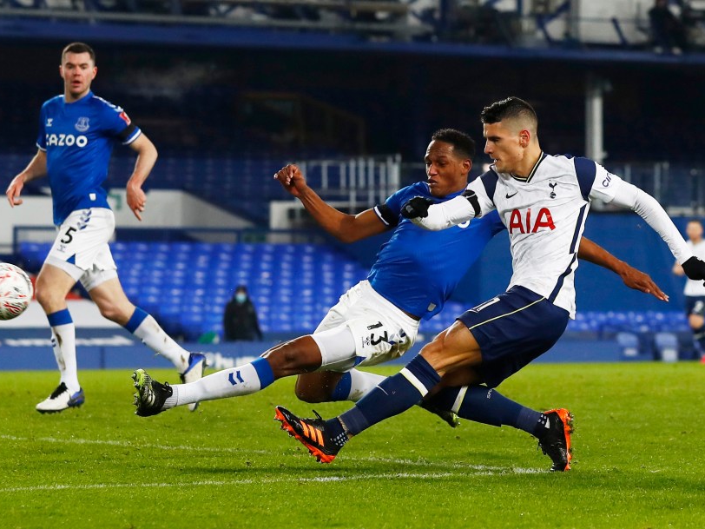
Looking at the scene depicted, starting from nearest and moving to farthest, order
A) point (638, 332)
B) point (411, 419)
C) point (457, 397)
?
point (457, 397)
point (411, 419)
point (638, 332)

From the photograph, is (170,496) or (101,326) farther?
(101,326)

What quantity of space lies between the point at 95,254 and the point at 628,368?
10.9 meters

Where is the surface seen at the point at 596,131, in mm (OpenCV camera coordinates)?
(5690, -3093, 30556)

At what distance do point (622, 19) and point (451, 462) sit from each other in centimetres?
2606

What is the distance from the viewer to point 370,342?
6652mm

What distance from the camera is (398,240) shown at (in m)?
7.08

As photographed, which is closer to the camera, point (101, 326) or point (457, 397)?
point (457, 397)

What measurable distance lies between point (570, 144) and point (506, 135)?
92.0ft

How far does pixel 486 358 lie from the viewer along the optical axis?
6321 mm

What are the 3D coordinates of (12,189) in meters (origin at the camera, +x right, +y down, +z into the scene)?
(-2.42, -0.53, 9.43)

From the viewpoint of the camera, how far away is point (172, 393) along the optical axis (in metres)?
6.28

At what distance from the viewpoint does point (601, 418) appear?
998cm

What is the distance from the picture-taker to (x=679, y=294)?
25761 mm

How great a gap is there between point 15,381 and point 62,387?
5556 mm

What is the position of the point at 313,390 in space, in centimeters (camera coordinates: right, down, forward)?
(-22, 70, 737)

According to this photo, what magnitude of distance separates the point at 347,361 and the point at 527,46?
2446 cm

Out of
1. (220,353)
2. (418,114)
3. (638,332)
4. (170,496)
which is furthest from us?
(418,114)

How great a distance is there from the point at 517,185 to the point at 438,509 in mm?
1918

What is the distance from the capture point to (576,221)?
6469mm

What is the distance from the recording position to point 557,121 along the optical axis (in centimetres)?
3469

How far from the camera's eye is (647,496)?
18.6 feet

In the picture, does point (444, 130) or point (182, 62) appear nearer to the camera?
point (444, 130)
